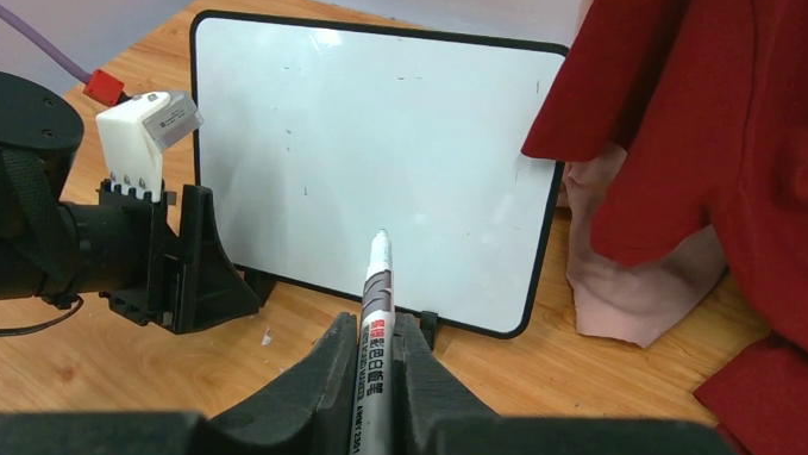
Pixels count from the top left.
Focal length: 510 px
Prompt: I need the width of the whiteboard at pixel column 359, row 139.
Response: 20.5 centimeters

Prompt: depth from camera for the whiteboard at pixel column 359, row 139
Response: 37.9 centimeters

